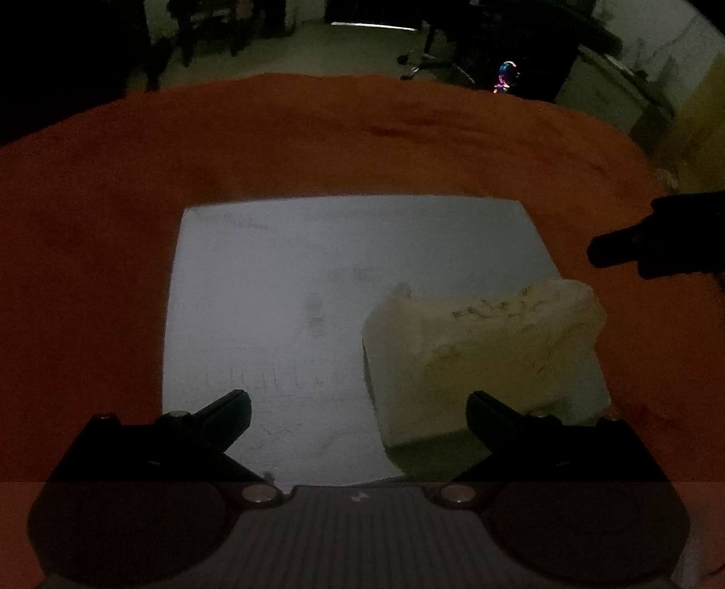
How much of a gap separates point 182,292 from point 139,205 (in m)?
0.178

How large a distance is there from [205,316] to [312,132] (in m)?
0.296

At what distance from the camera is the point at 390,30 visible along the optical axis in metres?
2.034

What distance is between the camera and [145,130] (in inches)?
14.66

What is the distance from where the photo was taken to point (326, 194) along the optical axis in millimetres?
341

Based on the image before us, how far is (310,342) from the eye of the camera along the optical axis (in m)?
0.224

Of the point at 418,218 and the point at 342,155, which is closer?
the point at 418,218

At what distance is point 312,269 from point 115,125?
1.546ft

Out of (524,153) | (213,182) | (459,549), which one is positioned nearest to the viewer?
(459,549)

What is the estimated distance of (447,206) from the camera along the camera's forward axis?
0.306 m

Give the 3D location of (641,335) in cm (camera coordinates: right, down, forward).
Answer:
(34.2, 2.4, 31.6)

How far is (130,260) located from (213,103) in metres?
0.301

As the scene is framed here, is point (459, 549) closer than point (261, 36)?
Yes

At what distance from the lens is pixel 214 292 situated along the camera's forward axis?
0.754 feet

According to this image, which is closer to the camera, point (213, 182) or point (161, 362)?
point (161, 362)

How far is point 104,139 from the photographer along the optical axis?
14.21 inches

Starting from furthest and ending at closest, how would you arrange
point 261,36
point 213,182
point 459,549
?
point 261,36 → point 213,182 → point 459,549

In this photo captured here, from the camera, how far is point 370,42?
1828 mm

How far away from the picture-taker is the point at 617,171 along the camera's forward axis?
49.4cm

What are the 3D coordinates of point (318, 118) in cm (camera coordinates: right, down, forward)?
(-6.1, -27.1, 41.0)

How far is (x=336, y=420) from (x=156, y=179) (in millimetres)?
346

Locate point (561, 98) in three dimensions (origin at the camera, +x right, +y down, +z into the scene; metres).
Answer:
(0.700, -0.769, 0.873)

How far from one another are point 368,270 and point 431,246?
0.199 ft
